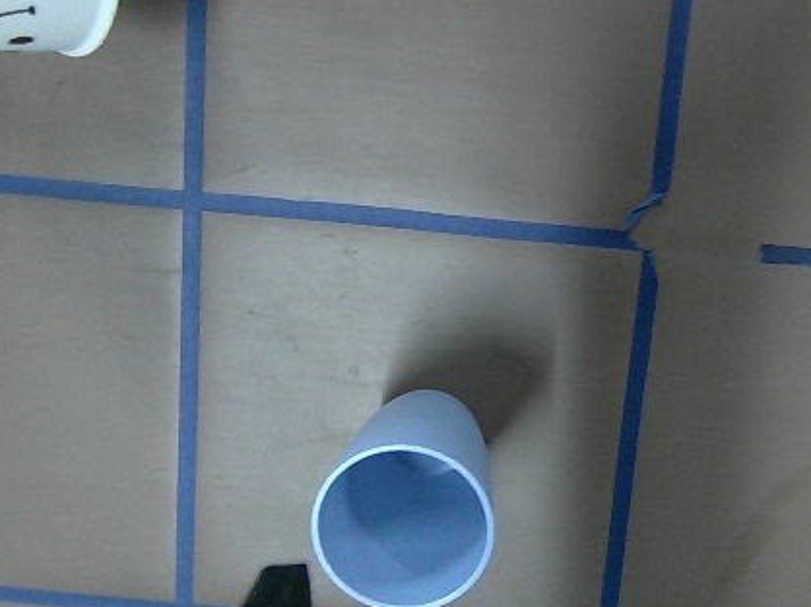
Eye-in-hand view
<question>How far do I need to slide sideways to line up with the cup seen at column 402, row 526, in mm?</question>
<answer>left 72</answer>
<question>Is the gripper going to be short of the cup seen at column 402, row 526 even after moving 400 millimeters in the direction it points? Return a boolean.</question>
<answer>false</answer>
